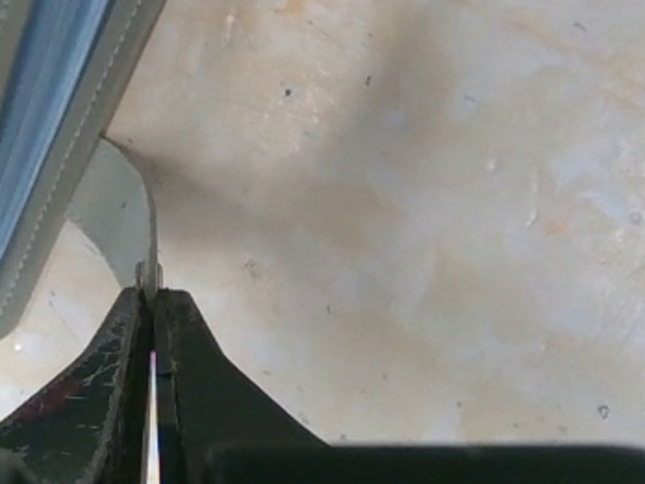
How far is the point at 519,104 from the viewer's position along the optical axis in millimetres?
160

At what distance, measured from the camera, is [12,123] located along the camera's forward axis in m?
0.159

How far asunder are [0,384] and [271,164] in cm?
9.8

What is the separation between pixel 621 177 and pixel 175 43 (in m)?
0.092

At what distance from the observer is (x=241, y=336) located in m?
0.186

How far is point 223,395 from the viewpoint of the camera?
3.69 inches

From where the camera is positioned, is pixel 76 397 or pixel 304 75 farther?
pixel 304 75

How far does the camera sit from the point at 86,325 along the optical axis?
0.639ft

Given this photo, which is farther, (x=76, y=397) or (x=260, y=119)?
(x=260, y=119)

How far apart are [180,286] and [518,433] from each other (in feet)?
0.259

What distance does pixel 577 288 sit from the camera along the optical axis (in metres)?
0.169

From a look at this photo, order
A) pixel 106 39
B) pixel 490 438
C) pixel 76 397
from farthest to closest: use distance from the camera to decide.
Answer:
pixel 490 438 → pixel 106 39 → pixel 76 397

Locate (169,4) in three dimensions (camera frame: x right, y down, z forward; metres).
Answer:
(-0.033, -0.051, 0.166)

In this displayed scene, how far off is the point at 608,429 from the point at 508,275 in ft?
0.123

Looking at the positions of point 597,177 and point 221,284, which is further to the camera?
point 221,284

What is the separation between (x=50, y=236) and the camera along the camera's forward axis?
17.8 centimetres

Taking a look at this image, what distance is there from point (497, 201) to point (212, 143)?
0.197 ft

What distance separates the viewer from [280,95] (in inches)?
6.60

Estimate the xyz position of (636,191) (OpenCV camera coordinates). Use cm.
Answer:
(5.8, -1.0, 16.1)

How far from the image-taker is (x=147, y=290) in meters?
0.141

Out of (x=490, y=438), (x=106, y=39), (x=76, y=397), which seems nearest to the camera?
(x=76, y=397)

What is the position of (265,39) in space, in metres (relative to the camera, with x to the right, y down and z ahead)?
(-0.012, -0.042, 0.165)
